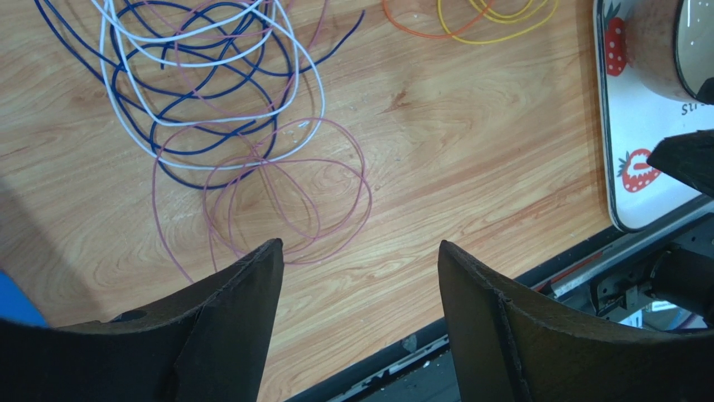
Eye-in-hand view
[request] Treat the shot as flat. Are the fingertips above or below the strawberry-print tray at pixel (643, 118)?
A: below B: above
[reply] A: below
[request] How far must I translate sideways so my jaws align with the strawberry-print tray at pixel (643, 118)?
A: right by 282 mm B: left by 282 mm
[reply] A: right by 282 mm
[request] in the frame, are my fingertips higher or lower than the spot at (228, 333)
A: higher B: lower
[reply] A: higher
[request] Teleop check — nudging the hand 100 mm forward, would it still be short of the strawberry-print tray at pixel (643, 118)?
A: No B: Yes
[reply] B: Yes
